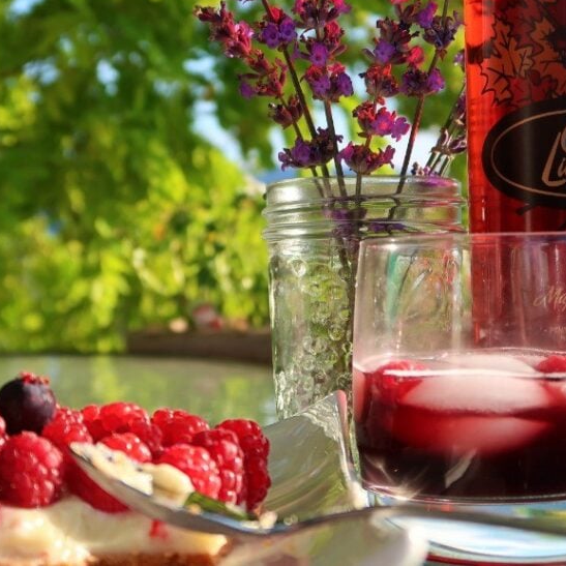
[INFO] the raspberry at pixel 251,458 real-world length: 25 millimetres.
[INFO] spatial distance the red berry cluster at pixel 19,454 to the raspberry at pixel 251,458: 72 millimetres.
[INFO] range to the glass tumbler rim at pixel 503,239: 451 millimetres.
